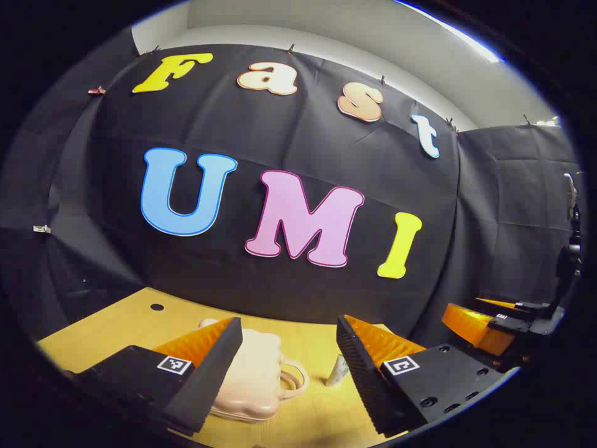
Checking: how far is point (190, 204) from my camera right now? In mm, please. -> The depth is 582 mm.
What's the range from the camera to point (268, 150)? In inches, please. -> Roughly 25.1 in.
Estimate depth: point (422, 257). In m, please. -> About 0.750 m.
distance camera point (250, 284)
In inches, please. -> Looks like 26.1 in.
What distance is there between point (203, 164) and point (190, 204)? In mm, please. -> Roughly 162 mm.
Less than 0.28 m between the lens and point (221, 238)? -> No
